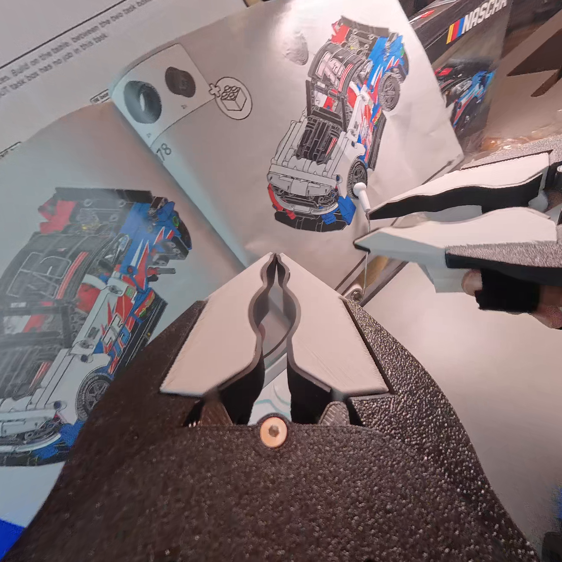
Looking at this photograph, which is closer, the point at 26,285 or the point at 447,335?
the point at 26,285

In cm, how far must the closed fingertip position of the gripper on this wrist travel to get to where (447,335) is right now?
27.1

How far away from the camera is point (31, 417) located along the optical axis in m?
0.145

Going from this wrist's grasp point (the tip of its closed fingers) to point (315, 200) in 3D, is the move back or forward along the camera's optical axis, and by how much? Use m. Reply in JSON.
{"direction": "forward", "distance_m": 0.028}

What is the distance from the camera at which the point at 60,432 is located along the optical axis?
0.151m

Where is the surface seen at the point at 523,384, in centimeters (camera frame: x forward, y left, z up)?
(24.3, -25.0, -10.7)

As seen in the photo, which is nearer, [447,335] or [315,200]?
[315,200]

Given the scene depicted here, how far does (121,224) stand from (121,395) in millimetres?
115

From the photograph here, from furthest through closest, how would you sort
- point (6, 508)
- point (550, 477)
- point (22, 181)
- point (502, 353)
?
point (502, 353), point (550, 477), point (6, 508), point (22, 181)

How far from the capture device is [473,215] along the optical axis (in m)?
0.160

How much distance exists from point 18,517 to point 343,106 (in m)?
0.367

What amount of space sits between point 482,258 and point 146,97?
0.195 meters

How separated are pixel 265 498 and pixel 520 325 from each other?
1.200 ft

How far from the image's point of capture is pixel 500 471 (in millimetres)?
213

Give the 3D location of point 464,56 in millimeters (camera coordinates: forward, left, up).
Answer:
(330, -258, 315)

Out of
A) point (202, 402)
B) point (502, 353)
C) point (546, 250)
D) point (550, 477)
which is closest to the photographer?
point (202, 402)

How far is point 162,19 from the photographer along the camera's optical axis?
0.473 feet

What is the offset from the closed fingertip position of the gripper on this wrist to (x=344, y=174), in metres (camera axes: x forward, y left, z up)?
(0.037, -0.051, 0.071)

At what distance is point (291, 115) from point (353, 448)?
19.2 cm

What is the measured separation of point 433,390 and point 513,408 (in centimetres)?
27.2

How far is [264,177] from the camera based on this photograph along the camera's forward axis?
163 mm

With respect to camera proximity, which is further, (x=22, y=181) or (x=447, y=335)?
(x=447, y=335)

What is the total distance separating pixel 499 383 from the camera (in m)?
0.250

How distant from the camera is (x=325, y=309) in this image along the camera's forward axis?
0.092 m

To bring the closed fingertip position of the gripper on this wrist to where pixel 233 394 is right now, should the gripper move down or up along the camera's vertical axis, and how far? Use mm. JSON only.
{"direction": "down", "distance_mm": 47}

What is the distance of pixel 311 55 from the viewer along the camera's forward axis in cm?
17.2

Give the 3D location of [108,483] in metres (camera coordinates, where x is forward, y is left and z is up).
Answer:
(0.044, 0.032, -0.038)
